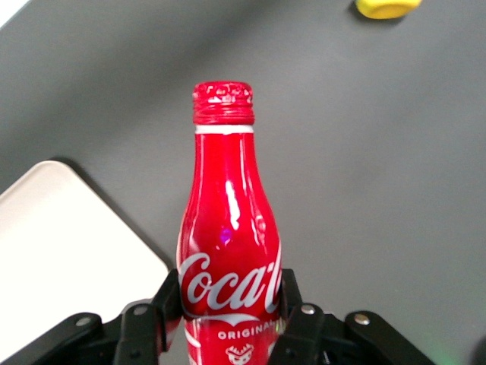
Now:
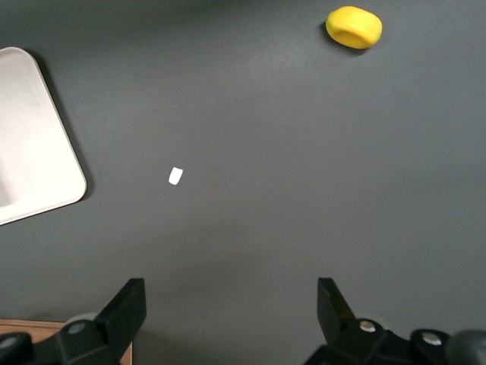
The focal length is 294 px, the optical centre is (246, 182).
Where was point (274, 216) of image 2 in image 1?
[366, 221]
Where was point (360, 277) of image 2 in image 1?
[471, 246]
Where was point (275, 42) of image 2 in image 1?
[306, 45]
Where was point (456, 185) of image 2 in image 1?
out of view
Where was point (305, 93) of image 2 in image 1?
[356, 85]
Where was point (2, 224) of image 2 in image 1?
hidden
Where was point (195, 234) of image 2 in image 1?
[293, 270]
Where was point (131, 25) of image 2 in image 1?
[150, 88]
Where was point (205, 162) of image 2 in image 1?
[278, 196]
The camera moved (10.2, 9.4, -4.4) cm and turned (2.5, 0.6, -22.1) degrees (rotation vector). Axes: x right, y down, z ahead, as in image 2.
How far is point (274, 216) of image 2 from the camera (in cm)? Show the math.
Same point in image 1: (366, 221)
Lens distortion: small
With the camera's turn undone = (366, 221) rotated by (-2.5, -0.6, 22.1) degrees = (338, 276)
Parallax in x = 338 - 274 = 64 px
Pixels from centre = 338 - 246 = 92 px
Depth = (focal length · move right - pixels from centre · move ahead) / parallax = (294 · 10.2 - 92 · (-4.4)) / 64 = (2998.8 - (-404.8)) / 64 = 3403.6 / 64 = 53.2 cm
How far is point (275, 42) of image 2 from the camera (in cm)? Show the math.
Same point in image 1: (306, 45)
Lens distortion: small
With the camera's turn undone = (306, 45) rotated by (-2.5, -0.6, 22.1) degrees = (346, 92)
Parallax in x = 346 - 275 = 71 px
Pixels from centre = 346 - 246 = 100 px
Depth = (focal length · move right - pixels from centre · move ahead) / parallax = (294 · 10.2 - 100 · (-4.4)) / 71 = (2998.8 - (-440)) / 71 = 3438.8 / 71 = 48.4 cm
